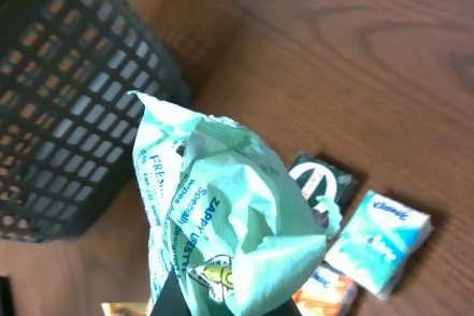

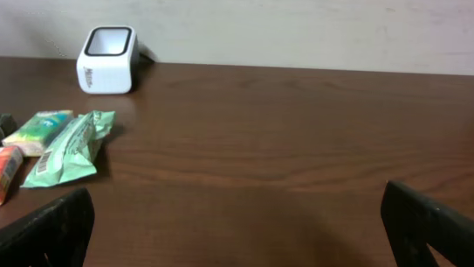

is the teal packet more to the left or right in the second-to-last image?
right

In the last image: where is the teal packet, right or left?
left

